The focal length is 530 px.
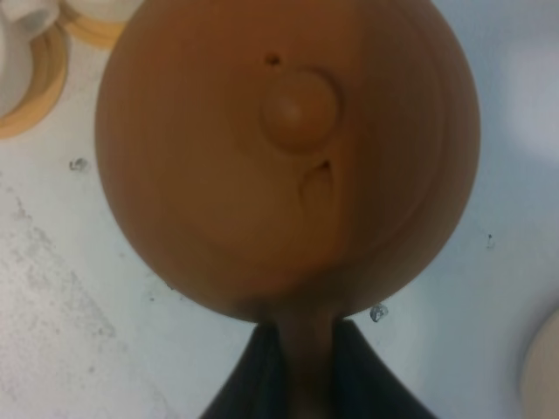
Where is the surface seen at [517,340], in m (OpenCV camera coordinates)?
(0.123, 0.067, 0.280)

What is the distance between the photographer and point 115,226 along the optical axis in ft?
0.778

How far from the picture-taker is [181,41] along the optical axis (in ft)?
0.463

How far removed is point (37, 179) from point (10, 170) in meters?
0.011

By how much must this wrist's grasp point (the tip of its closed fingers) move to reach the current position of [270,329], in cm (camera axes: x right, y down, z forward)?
(-0.5, -0.5, -0.9)

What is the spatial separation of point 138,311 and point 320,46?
154mm

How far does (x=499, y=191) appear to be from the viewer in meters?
0.267

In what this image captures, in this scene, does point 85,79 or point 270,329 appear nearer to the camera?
point 270,329

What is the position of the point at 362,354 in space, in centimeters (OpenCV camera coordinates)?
(1.5, 2.6, 9.8)

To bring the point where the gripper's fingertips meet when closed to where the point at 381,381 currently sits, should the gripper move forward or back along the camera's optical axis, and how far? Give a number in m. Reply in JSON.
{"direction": "back", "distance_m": 0.031}

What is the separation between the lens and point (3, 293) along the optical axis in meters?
0.232

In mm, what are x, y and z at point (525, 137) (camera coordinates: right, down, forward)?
(121, -36, 265)

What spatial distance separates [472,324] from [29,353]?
8.35 inches

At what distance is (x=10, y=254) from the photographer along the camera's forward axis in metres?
0.231

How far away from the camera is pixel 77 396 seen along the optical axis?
0.799 feet

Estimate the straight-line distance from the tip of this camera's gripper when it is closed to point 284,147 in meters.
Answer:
0.051

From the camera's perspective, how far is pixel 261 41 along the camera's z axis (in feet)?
0.465

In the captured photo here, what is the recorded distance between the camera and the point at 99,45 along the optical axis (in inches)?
8.78

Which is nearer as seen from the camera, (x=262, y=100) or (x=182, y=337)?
(x=262, y=100)

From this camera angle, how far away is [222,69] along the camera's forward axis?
14.0cm

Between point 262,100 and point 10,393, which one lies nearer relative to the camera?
point 262,100

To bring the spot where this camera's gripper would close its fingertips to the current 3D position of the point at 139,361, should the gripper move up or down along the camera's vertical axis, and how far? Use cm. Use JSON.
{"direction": "down", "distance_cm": 4.0}

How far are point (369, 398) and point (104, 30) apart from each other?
19.0cm

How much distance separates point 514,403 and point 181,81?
24.9cm

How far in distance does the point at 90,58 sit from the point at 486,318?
0.225 meters
